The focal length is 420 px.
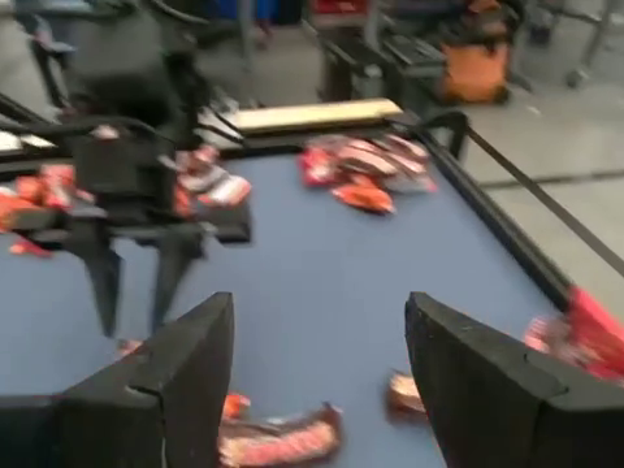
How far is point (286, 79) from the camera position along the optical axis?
3.210 metres

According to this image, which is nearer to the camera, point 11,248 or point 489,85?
point 11,248

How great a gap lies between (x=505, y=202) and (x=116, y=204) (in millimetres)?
2088

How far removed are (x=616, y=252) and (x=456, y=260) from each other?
68.05 inches

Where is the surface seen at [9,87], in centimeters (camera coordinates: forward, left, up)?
(295.0, 224.4, 108.7)

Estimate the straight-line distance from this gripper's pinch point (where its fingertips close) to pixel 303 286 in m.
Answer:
0.322

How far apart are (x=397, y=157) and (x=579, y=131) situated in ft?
8.773

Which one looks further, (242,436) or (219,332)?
(242,436)

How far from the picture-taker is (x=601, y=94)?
319.8 centimetres

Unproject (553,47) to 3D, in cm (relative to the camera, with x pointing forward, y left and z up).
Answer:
(403.6, -222.4, 173.0)

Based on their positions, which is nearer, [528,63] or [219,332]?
[219,332]

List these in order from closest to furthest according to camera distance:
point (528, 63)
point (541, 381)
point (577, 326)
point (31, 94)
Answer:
point (541, 381) → point (577, 326) → point (31, 94) → point (528, 63)

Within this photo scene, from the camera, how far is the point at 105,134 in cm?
28.3

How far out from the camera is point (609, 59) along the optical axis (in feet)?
12.320

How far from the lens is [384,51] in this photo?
7.556 feet

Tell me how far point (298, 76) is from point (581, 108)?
6.590ft

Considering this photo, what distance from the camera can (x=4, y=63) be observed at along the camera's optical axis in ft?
11.096

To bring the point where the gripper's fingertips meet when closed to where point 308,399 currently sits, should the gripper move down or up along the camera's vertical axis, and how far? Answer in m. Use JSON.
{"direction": "down", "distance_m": 0.112}

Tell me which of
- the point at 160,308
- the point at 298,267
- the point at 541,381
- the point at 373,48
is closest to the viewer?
the point at 541,381

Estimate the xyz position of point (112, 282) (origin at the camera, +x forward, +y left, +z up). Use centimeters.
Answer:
(30.9, 15.2, -3.7)

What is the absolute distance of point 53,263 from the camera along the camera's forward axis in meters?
0.451

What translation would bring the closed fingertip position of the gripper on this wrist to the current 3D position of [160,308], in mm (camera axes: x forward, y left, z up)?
(194, 115, -36)

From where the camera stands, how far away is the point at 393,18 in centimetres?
326.6

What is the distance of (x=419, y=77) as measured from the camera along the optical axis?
217.0 cm

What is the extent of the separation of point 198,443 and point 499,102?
3430mm

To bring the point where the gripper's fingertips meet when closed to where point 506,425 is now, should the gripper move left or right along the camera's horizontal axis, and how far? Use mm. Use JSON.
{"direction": "right", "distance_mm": 28}

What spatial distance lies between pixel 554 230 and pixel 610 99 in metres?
1.841
